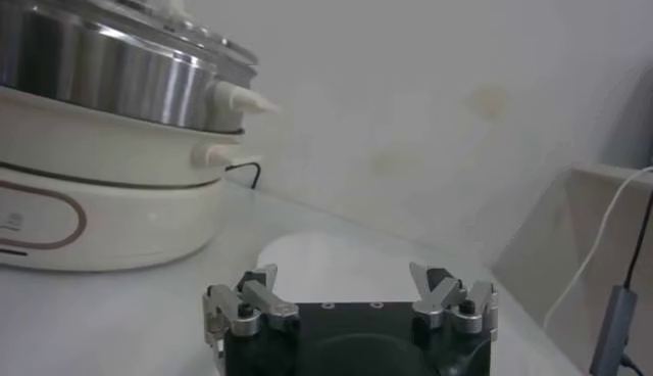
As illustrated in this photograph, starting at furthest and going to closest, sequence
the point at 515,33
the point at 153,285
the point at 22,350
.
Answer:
the point at 515,33 → the point at 153,285 → the point at 22,350

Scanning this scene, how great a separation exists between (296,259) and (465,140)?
0.480 m

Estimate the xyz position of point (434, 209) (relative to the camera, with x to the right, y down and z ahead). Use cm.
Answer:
(23.1, 3.4, 73.8)

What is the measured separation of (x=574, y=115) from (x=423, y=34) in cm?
36.3

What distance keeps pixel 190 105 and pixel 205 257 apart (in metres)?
0.179

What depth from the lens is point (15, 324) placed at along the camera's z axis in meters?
0.232

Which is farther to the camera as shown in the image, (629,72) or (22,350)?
(629,72)

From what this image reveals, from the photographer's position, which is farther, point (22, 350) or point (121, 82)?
point (121, 82)

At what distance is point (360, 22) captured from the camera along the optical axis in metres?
0.675

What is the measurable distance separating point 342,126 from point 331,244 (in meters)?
0.306

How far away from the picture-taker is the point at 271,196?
2.359ft

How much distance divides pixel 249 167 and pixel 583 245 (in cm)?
76.1

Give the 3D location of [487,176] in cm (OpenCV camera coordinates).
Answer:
(34.2, -3.9, 72.4)

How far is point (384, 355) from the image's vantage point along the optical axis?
131 mm

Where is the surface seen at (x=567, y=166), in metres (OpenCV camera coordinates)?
(0.515, -0.061, 0.717)

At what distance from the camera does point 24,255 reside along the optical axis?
0.850 ft

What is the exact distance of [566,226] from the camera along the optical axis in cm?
73.9

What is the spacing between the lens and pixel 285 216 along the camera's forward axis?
0.622m

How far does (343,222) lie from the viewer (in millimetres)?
700

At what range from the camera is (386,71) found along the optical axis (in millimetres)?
690

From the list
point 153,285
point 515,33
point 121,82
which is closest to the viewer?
point 121,82

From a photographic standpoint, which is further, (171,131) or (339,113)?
(339,113)

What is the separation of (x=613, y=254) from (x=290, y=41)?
774 mm
